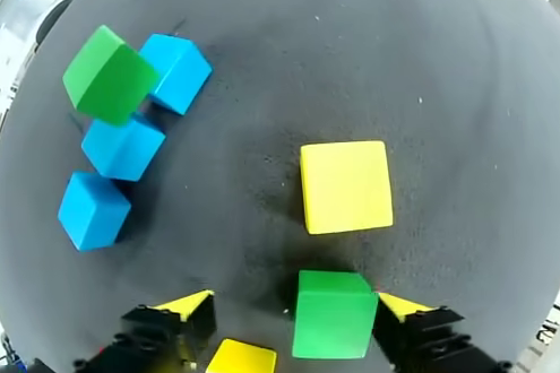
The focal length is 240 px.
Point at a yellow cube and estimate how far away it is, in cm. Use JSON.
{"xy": [344, 174], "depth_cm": 7.8}
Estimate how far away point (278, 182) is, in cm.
10.9
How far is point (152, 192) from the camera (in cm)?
11.2
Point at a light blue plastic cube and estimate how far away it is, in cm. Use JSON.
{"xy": [175, 58], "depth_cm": 8.1}
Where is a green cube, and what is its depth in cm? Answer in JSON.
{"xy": [337, 301], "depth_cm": 7.9}
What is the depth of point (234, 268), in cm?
11.1
